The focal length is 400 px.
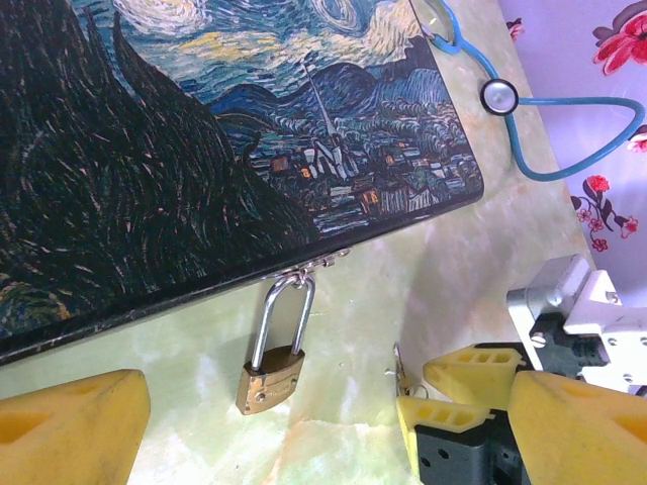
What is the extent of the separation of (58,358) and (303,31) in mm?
155

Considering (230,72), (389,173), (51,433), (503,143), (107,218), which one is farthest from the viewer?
(503,143)

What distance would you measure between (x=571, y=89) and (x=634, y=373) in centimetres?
61.2

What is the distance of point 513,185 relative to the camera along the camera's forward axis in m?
0.451

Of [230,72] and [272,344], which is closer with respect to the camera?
[230,72]

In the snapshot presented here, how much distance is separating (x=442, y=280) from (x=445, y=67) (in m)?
0.250

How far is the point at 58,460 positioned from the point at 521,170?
492 mm

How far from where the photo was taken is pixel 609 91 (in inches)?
22.84

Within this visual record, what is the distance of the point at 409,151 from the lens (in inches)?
6.97

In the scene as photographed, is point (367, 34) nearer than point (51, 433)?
No

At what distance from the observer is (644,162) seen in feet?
1.842

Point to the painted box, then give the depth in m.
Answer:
(202, 131), 0.113 m

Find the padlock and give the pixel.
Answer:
(271, 372)

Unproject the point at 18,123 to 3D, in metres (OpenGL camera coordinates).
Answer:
(-0.065, 0.025, -0.084)

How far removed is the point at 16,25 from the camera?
90mm

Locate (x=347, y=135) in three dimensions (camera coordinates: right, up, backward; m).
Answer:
(0.009, 0.041, -0.153)

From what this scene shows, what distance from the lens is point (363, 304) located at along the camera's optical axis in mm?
253

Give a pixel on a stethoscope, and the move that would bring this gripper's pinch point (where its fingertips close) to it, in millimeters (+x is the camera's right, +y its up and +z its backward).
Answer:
(497,96), offset (203, 200, -366)

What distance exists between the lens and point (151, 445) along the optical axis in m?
0.157

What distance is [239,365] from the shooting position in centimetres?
19.0
